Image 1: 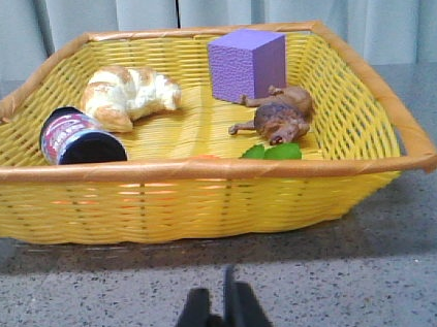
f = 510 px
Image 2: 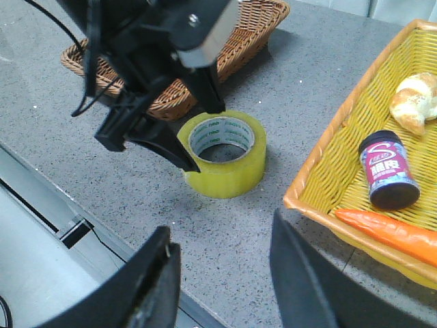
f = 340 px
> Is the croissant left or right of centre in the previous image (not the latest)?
Left.
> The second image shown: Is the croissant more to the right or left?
Right.
